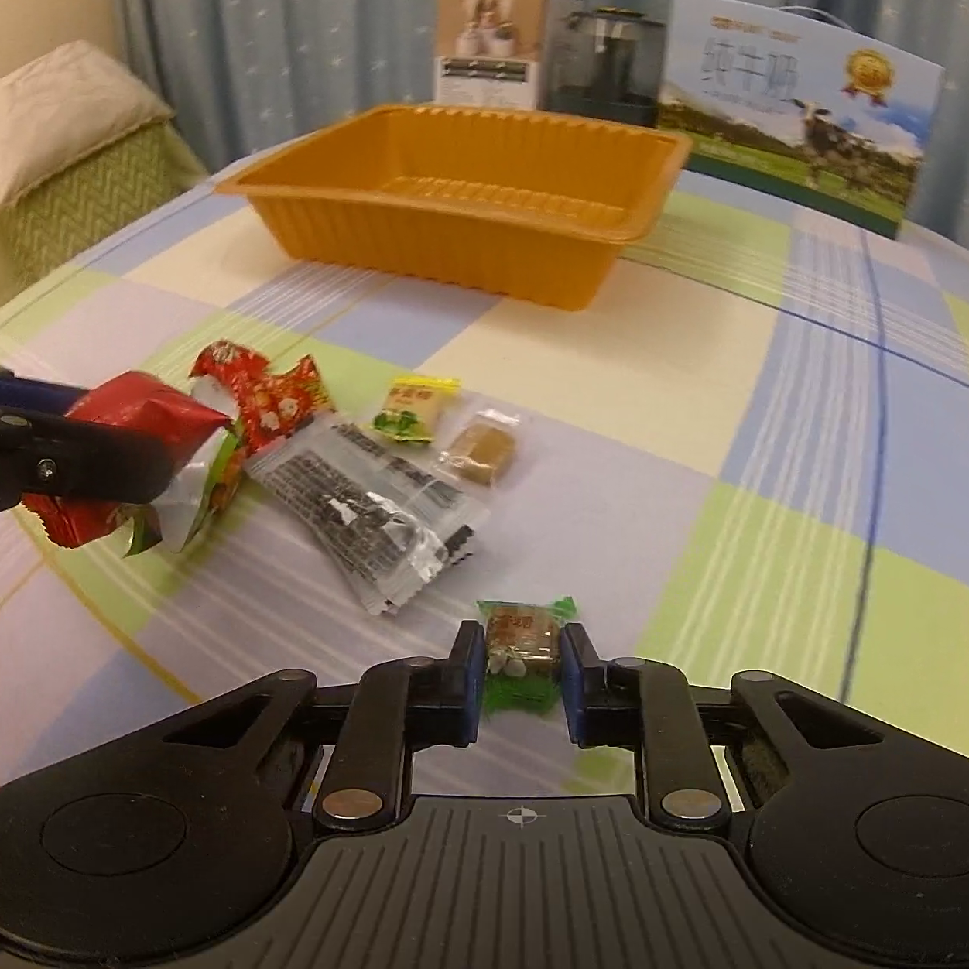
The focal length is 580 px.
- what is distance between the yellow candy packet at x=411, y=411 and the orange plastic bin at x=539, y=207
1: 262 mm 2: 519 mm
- 1
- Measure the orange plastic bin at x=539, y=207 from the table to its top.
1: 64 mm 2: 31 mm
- 1
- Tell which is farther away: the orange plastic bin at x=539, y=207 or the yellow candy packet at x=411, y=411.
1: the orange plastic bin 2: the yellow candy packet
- 1
